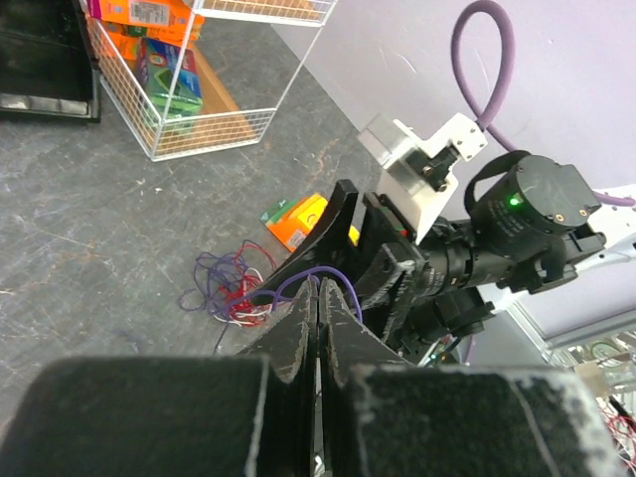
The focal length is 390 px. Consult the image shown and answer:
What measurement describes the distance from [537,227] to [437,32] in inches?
25.02

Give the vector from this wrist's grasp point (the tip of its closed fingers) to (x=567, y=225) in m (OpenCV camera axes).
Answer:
(0.152, -0.028, 0.089)

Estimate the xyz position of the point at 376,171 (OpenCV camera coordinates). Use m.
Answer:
(0.112, -0.146, 0.838)

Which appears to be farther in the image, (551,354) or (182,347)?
(551,354)

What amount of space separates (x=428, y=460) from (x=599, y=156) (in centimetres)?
79.9

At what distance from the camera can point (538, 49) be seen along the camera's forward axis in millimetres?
657

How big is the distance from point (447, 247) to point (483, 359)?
1.712 feet

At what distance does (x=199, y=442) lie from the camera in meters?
0.035

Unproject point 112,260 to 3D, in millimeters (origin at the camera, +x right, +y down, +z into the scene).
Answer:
(-249, 25, 456)

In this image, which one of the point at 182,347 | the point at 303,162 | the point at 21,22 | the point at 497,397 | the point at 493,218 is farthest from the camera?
the point at 303,162

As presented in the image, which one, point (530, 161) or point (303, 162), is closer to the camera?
point (530, 161)

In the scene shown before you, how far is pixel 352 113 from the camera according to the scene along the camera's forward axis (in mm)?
896

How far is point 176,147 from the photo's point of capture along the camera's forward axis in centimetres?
57.6

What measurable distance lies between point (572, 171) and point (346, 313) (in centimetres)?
23.1

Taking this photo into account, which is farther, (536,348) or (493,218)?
(536,348)

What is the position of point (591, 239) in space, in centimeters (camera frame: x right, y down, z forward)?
(22.7, 0.0, 32.7)

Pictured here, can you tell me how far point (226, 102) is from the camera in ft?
2.223

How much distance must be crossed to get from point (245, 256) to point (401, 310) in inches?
13.44

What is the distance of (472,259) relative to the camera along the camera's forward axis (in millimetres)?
291

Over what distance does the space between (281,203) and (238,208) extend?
3.07 inches

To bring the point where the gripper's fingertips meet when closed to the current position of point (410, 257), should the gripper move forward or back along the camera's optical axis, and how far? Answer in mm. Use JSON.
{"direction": "forward", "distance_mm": 86}

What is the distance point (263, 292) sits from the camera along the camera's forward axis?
0.310 metres

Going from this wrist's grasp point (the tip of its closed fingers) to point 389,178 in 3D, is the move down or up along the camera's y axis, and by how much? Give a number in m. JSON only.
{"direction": "up", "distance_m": 0.059}

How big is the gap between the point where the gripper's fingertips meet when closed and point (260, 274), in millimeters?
416

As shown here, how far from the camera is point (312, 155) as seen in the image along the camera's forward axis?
2.465ft

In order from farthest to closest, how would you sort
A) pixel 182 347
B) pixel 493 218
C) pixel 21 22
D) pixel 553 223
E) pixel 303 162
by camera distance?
pixel 303 162, pixel 21 22, pixel 182 347, pixel 493 218, pixel 553 223

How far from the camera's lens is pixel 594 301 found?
765mm
